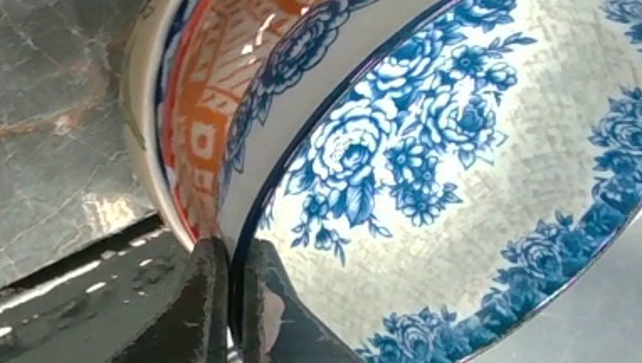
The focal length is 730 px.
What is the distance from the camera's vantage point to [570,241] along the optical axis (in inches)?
7.83

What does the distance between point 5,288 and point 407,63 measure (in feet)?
0.492

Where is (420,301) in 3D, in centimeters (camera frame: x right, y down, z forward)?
(2.6, 3.2, 19.8)

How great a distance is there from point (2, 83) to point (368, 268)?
0.123 meters

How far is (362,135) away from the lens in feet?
0.596

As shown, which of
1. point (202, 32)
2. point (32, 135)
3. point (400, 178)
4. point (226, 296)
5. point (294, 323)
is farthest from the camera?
point (32, 135)

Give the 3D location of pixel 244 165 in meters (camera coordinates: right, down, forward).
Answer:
(-0.014, -0.003, 0.126)

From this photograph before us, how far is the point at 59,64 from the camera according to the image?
223mm

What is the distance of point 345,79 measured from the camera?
11.6cm

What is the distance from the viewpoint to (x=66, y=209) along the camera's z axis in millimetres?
235

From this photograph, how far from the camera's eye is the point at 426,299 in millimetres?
198

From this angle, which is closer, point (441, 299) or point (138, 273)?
point (441, 299)

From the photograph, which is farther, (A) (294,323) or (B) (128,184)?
(B) (128,184)

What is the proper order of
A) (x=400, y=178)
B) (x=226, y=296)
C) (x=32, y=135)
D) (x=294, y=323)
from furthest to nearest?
1. (x=32, y=135)
2. (x=400, y=178)
3. (x=226, y=296)
4. (x=294, y=323)

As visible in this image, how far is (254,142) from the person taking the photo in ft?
0.413

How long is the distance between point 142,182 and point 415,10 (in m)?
0.133

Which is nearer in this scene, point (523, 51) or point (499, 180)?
point (523, 51)

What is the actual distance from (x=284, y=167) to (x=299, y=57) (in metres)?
0.019

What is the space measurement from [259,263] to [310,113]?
28 millimetres

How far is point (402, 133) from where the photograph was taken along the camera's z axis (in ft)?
0.617

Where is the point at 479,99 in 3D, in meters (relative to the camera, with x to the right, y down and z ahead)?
(0.040, -0.021, 0.189)

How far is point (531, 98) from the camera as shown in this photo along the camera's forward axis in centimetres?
18.8

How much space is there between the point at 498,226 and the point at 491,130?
27 millimetres
